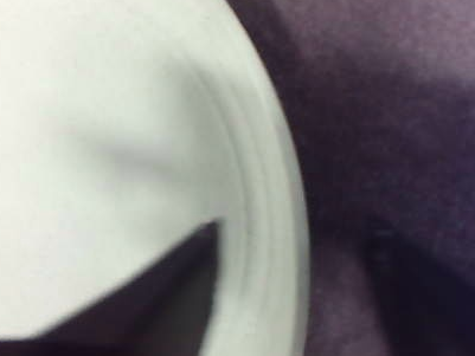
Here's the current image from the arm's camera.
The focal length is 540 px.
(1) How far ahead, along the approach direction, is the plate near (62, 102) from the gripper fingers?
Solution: 0.049 m
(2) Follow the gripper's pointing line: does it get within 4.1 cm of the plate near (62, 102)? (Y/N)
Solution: N
